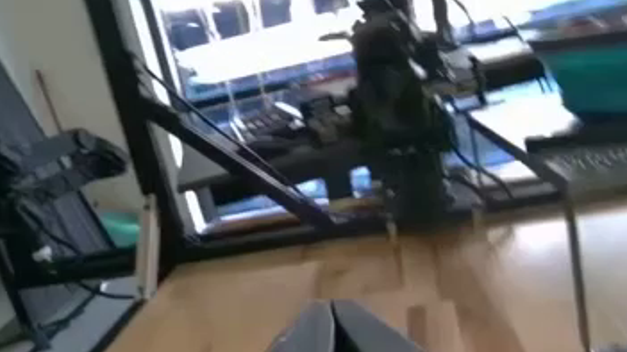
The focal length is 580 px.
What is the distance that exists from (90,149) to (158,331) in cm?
51.3

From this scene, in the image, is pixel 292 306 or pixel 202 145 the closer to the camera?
pixel 292 306

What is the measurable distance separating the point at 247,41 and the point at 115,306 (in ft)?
10.535

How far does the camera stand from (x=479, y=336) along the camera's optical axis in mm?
475

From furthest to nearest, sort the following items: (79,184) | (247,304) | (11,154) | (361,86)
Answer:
(79,184) → (11,154) → (247,304) → (361,86)

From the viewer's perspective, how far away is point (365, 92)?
1.918ft

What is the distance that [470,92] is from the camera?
592 millimetres

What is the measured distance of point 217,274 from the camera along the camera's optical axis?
75.1 centimetres

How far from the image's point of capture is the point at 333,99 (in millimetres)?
618

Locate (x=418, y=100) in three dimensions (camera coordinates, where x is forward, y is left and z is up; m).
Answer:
(0.583, -0.102, 0.073)

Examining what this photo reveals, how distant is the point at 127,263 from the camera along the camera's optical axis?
0.841 metres

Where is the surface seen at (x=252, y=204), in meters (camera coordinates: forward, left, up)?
(0.959, 0.102, -0.048)

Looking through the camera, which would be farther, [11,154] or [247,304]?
[11,154]

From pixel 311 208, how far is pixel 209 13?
10.583ft

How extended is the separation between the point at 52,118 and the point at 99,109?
290 mm

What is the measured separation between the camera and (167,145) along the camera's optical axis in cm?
80.5

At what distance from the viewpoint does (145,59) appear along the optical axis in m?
0.802

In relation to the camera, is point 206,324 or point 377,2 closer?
point 206,324

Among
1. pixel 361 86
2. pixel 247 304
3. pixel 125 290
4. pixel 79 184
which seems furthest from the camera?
pixel 79 184

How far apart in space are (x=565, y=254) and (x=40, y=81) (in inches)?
138.27

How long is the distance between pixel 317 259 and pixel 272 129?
534 mm

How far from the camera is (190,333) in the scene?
0.593 m

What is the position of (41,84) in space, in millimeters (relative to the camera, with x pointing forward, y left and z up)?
(3466, 1650, 551)
